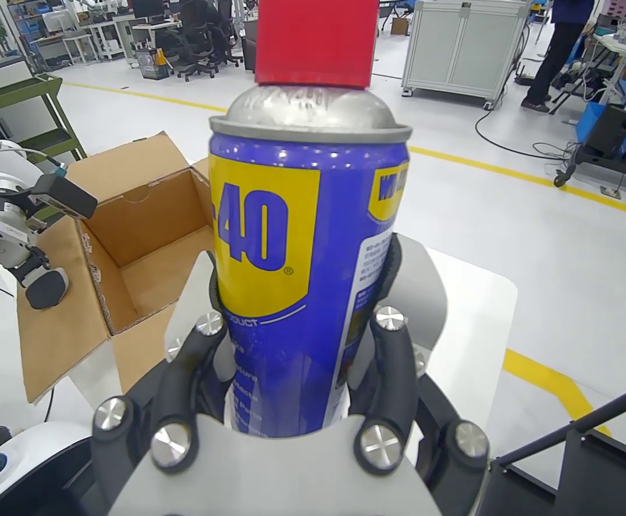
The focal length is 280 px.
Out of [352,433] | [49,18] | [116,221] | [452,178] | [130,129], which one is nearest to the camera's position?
[352,433]

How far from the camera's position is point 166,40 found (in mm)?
3815

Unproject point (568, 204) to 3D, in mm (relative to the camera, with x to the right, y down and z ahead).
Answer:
(1677, -349, 1831)

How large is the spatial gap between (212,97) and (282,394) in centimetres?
403.8

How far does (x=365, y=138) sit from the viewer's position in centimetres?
6.9

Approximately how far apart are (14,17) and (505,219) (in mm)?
8272

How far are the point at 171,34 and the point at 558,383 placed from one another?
5540 millimetres

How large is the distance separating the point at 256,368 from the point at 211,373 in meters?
0.022

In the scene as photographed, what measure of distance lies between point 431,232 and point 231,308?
1.692m

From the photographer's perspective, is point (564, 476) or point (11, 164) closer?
point (11, 164)

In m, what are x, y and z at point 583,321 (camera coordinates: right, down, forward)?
(1.196, 0.281, 1.227)

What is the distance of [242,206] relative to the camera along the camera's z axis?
7.5 cm

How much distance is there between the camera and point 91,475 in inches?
23.00

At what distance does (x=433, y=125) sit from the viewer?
8.663 feet

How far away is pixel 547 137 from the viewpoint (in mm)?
2531

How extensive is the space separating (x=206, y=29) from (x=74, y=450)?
204.59 inches

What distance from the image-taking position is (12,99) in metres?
1.088

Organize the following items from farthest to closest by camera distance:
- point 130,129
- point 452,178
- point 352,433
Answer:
1. point 130,129
2. point 452,178
3. point 352,433

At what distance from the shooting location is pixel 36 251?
0.312 m

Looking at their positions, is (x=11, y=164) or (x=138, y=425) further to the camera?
(x=11, y=164)

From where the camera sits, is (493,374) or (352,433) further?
(493,374)

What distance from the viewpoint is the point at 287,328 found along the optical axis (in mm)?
91

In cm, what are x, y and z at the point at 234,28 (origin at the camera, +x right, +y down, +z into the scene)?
(-132.1, -385.0, 432.5)
